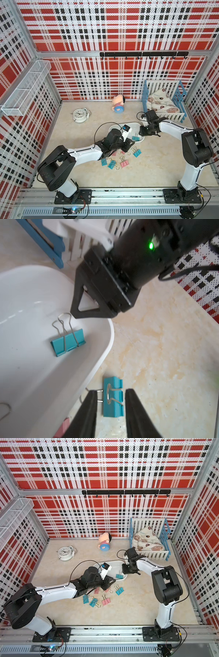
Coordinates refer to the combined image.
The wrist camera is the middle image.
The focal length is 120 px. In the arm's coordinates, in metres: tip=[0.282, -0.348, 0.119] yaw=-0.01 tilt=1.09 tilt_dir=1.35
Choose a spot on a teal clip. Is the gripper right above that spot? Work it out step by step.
Teal clip: at (113, 397)
Spot straight below the gripper: (82, 404)
Gap right in the picture ~ 0.040 m
Gap up in the picture ~ 0.008 m
Picture right, in the arm's axes = (cos(yaw), sin(yaw)) = (cos(-0.01), sin(-0.01)) = (1.000, -0.010)
Picture up, in the arm's axes = (-sin(yaw), cos(yaw)) = (0.010, 1.000)
Move = gap right * picture right + gap up * picture up = 0.040 * (1.000, -0.010) + 0.008 * (0.010, 1.000) = (0.040, 0.008) m
New position = tip + move = (0.282, -0.348) + (0.040, 0.008) = (0.322, -0.340) m
Length of the move = sqrt(0.040**2 + 0.008**2) = 0.041 m
Lined up (within 0.02 m)? 0.041 >= 0.02, so no
